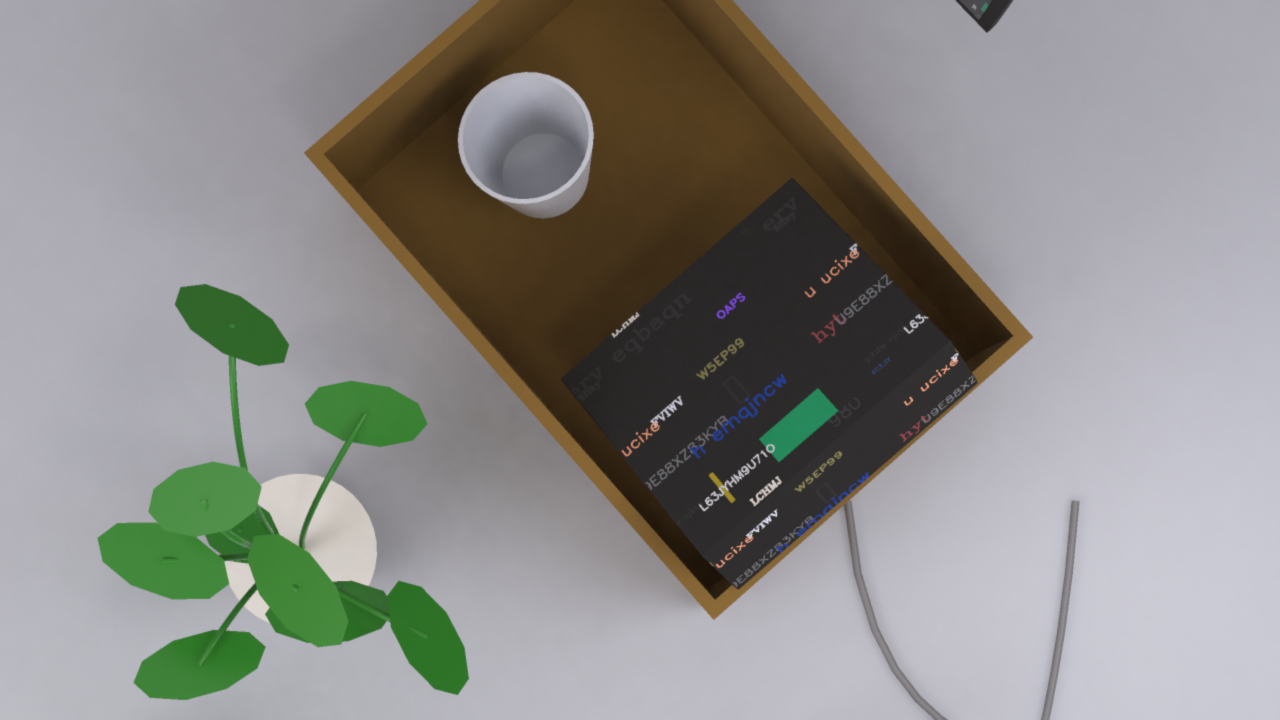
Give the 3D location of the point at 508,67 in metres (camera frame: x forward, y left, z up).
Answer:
(1.643, 0.090, 0.200)

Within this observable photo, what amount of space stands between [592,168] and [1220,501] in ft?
1.583

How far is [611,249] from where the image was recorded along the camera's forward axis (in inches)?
64.35

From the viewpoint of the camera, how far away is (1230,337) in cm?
163.1

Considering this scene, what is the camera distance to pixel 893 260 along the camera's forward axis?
163.3 centimetres

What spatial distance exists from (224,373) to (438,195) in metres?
0.190

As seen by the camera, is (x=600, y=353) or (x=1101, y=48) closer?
(x=600, y=353)

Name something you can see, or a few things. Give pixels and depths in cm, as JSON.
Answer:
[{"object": "cup", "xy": [528, 143], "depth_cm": 159.9}]

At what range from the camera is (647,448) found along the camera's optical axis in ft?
4.772

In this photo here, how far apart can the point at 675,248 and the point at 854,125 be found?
5.87 inches

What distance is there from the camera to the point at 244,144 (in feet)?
5.392

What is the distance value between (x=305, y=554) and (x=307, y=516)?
0.129 meters

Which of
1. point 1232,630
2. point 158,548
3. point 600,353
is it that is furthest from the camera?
point 1232,630

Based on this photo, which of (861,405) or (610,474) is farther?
(610,474)

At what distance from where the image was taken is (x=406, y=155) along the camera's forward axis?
1639mm

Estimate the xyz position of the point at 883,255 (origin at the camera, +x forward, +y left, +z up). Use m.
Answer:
(1.633, -0.166, 0.071)

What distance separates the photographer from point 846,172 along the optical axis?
1533 millimetres

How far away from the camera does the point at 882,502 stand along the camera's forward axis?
5.335 ft
